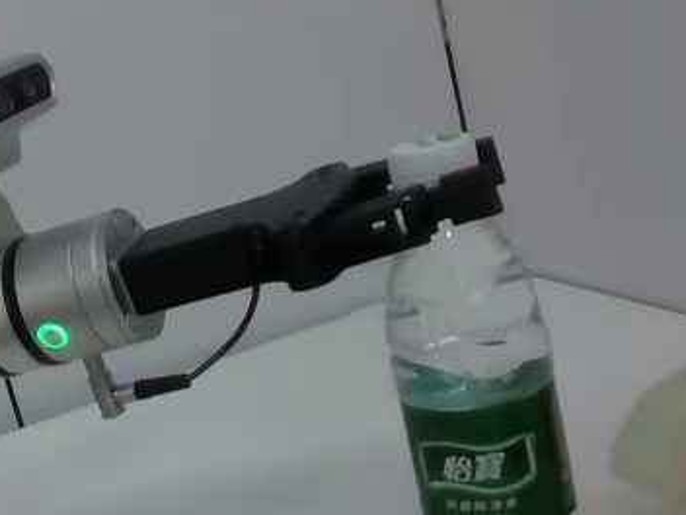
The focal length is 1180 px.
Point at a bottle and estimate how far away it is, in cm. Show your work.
Pixel: (464, 326)
Edge pixels: (405, 426), (557, 399)
Size in pixels = √((557 − 405)² + (426 − 399)²) = 154 px
Physical size ≈ 5.8 cm
Depth = focal length × physical size / size in pixels = 1180 × 5.8 / 154 = 44.4 cm
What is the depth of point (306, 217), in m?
0.47
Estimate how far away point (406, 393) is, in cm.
46.9
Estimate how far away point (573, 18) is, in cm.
76.5
